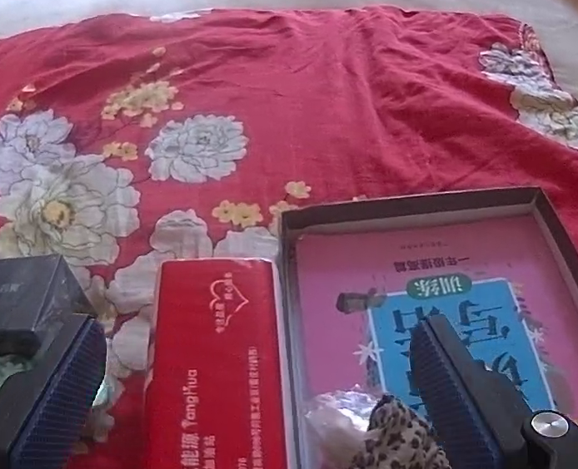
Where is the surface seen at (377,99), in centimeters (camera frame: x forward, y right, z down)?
(52.8, 9.5, -14.2)

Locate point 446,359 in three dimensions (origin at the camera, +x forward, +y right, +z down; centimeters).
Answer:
(10.0, 3.2, 2.6)

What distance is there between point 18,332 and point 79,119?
0.33 metres

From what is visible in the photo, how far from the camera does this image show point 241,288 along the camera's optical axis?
11.19 inches

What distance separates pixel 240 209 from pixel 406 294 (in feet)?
0.52

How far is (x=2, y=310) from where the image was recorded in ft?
1.00

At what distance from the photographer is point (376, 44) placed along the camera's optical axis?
58.9cm

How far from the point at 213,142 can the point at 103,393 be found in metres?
0.27

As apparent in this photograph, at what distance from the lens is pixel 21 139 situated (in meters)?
0.53

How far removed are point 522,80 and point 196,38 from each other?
413mm

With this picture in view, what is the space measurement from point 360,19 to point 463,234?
0.37 meters

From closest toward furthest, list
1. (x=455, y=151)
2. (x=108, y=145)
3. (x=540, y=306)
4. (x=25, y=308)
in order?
(x=25, y=308), (x=540, y=306), (x=455, y=151), (x=108, y=145)

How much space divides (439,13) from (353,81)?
8.52 inches

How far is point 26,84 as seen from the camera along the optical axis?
0.59 m

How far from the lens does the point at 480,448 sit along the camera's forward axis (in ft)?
0.26

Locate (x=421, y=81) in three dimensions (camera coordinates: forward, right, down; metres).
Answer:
(0.517, 0.142, -0.160)

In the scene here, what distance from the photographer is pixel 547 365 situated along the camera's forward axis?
0.32 m

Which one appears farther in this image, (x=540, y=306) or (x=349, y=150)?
(x=349, y=150)

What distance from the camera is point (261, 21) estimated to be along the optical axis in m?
0.65

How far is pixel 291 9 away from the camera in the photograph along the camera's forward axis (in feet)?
2.29

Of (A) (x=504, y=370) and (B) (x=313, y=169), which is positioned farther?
(B) (x=313, y=169)

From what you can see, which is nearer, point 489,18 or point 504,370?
point 504,370

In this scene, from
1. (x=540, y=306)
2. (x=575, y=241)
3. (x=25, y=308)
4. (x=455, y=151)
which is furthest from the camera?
(x=455, y=151)
